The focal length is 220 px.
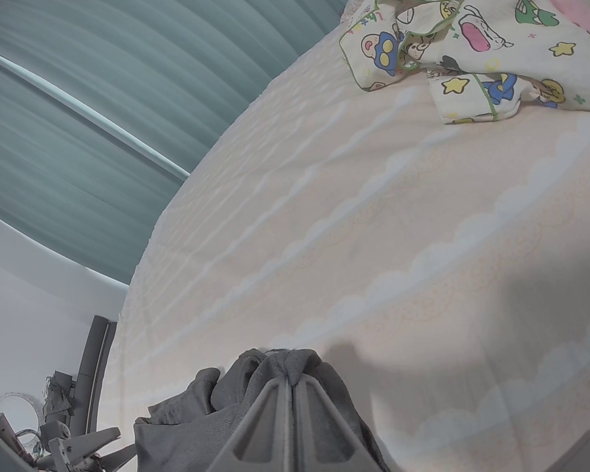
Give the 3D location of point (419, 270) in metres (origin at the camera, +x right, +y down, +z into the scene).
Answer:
(0.068, 0.017, 0.108)

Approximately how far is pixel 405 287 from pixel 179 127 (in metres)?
1.575

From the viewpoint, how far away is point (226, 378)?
13.6 cm

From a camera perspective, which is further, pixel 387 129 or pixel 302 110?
pixel 302 110

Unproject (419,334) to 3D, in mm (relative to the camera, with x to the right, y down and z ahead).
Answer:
(62, 47, 92)

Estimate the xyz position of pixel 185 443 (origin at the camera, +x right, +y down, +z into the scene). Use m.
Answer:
(-0.098, 0.181, 0.126)

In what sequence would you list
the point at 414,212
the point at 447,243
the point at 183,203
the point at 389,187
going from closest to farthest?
the point at 447,243
the point at 414,212
the point at 389,187
the point at 183,203

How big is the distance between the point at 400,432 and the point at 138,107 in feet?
5.578

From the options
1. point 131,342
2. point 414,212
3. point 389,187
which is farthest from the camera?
point 131,342

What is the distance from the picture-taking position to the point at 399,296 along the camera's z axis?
0.357 ft

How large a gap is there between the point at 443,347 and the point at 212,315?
22.2cm

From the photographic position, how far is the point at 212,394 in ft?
0.452

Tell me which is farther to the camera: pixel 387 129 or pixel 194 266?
pixel 194 266

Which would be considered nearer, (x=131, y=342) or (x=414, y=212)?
(x=414, y=212)

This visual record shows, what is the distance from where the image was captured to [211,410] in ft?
0.434

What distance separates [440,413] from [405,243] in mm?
91

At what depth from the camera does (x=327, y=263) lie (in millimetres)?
155

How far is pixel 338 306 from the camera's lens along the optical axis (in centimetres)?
13.1

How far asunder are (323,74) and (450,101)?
37.4cm

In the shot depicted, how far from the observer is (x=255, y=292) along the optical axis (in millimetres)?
195

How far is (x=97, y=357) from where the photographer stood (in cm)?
133.6

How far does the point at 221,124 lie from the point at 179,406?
150.4 centimetres

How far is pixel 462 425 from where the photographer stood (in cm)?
5.7
